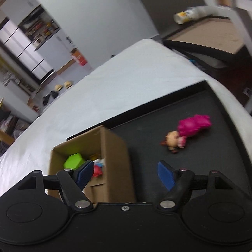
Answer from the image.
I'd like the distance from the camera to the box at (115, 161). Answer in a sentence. Its depth is about 0.226m.
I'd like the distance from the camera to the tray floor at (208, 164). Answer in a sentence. Its depth is about 0.213m.
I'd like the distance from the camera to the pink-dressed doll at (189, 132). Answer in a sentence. Its depth is about 0.235m.
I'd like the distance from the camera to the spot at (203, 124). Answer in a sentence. Its depth is about 0.227m.
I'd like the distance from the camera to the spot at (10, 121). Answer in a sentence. Its depth is about 1.251m.
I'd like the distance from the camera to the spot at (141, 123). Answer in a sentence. Its depth is about 0.329m.
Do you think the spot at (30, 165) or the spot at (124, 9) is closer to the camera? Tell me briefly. The spot at (30, 165), I think.
